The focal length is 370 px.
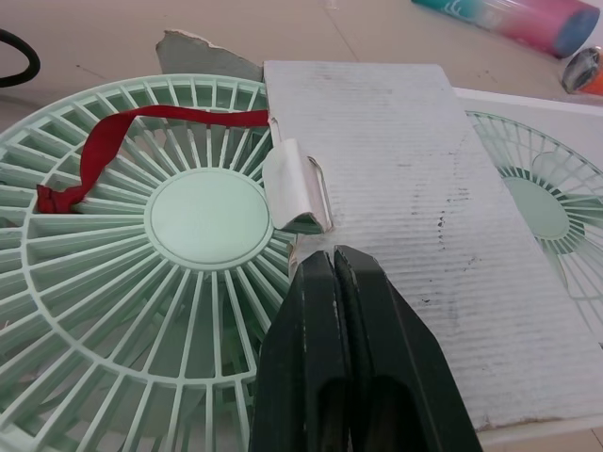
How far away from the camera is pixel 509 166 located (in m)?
0.143

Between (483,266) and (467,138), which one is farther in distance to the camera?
(467,138)

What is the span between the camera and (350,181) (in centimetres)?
12.3

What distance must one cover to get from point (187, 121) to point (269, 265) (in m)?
0.062

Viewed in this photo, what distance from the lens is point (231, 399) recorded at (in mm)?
87

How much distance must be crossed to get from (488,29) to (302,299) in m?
0.557

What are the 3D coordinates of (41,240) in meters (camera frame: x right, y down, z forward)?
(-0.070, 0.002, 0.098)

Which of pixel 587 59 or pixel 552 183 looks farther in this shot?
pixel 587 59

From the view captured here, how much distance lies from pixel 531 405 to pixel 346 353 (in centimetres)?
5.7

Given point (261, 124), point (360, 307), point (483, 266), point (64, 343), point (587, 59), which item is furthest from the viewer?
point (587, 59)

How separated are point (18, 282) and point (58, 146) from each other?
46mm

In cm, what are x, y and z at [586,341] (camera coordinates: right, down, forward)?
(7.8, 3.0, 10.0)

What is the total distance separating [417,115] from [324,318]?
106 mm

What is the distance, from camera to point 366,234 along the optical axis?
0.111 m

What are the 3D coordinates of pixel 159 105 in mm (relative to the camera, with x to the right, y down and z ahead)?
(-49, -43, 125)

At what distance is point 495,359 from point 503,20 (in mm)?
529

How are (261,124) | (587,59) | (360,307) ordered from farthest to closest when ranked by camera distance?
(587,59)
(261,124)
(360,307)

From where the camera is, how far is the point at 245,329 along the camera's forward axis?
0.095 metres

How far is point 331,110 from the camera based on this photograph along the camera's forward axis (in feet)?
0.463

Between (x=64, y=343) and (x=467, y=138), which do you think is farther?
(x=467, y=138)

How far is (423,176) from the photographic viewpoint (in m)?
0.129

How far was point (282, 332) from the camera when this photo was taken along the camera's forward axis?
67mm

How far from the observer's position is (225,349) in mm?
96
